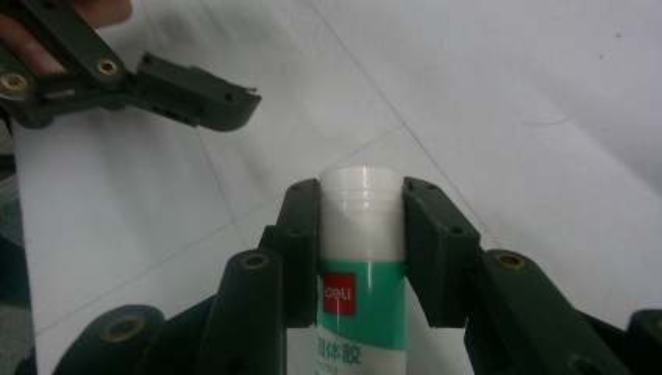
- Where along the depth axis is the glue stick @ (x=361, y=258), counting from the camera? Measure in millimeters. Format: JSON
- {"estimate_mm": 71}
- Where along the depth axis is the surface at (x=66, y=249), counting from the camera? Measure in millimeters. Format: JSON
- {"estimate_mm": 167}
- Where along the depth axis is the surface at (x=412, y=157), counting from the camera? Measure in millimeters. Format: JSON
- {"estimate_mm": 153}
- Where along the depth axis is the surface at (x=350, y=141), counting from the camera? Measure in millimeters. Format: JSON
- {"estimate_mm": 162}
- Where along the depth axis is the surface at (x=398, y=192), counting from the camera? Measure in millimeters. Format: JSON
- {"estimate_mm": 81}
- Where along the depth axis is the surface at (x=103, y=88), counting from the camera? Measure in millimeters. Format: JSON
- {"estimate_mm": 101}
